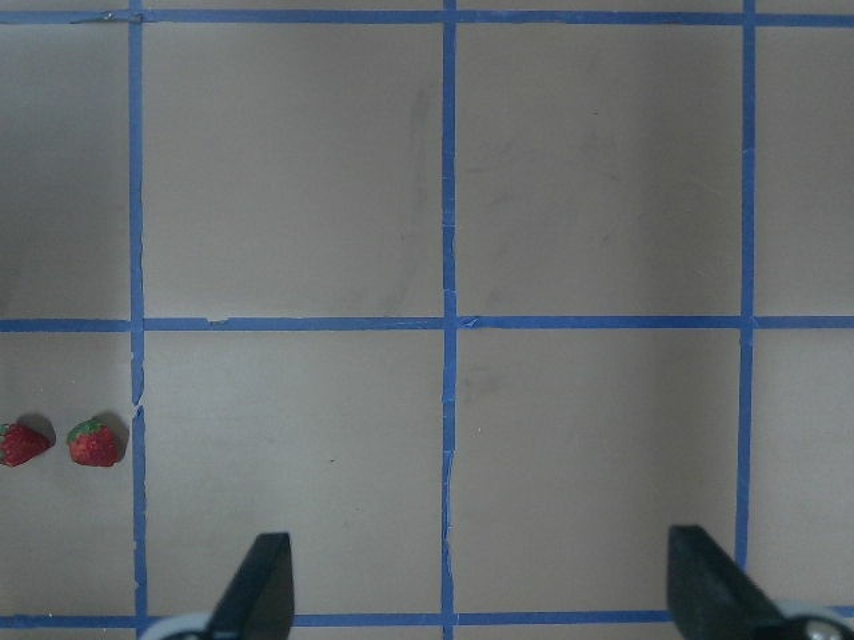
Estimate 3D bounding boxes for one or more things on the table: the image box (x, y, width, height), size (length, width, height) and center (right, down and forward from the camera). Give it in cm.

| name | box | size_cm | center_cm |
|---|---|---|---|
| red strawberry | [67, 419, 52, 48] | [3.5, 3.0, 2.6] | [-25.5, 9.5, 47.5] |

